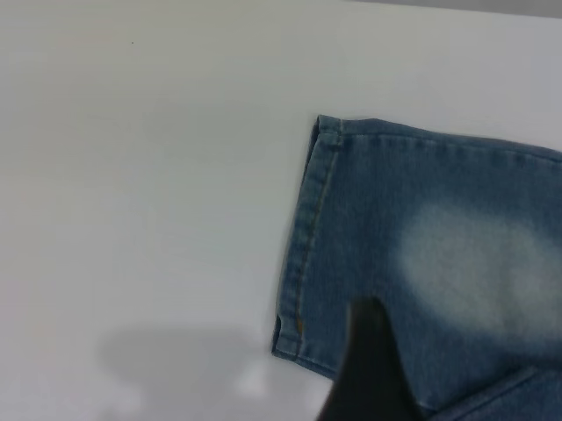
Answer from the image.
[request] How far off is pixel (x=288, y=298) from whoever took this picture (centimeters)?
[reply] 38.5
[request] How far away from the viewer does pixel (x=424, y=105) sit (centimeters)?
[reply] 45.6
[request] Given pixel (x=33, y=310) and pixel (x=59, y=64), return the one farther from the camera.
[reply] pixel (x=59, y=64)
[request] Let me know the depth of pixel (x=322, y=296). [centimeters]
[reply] 38.7
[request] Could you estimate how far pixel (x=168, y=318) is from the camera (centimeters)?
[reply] 37.2
